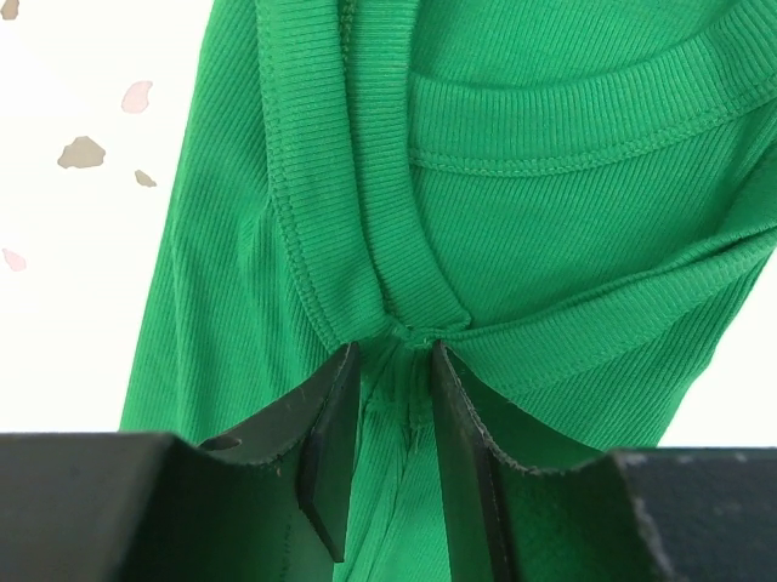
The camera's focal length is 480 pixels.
(1) How far in the gripper's pointing direction does the green cloth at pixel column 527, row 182 lie beyond the fingertips in inches?
Solution: approximately 1.0 in
(2) For alignment with the green cloth, is a rightward move of the end effector required?
Solution: yes
